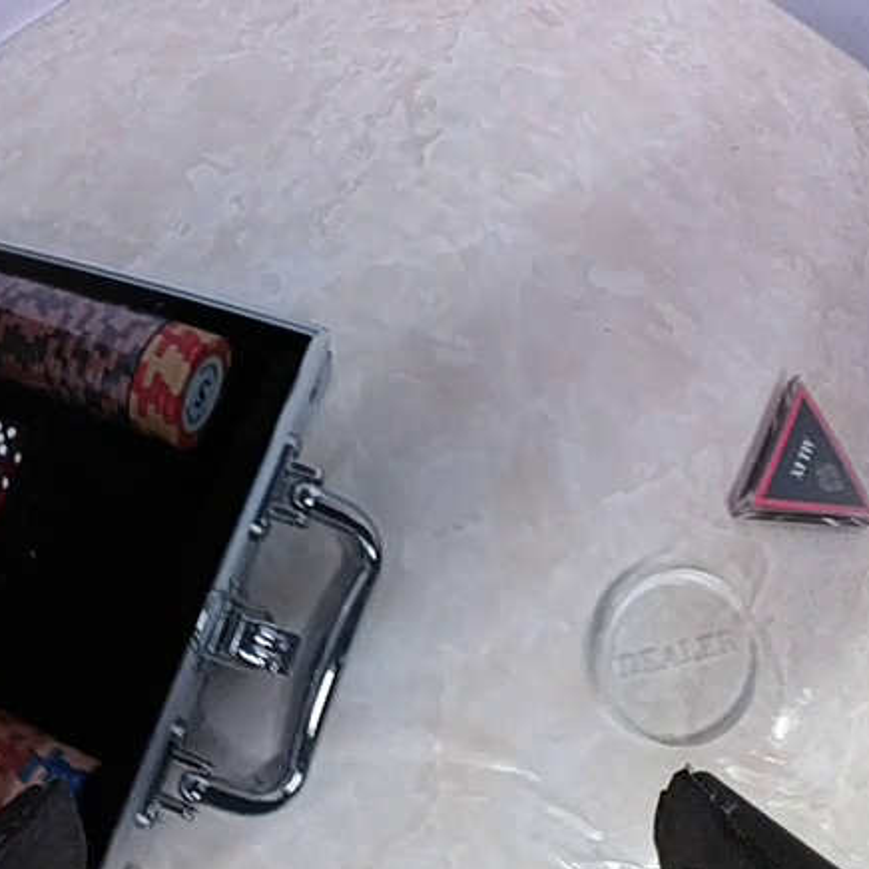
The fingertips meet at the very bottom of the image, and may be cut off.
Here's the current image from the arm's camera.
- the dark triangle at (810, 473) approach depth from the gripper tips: 14.7 centimetres
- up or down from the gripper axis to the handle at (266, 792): Down
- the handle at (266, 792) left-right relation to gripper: Left
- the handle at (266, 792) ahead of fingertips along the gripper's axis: 7.5 centimetres
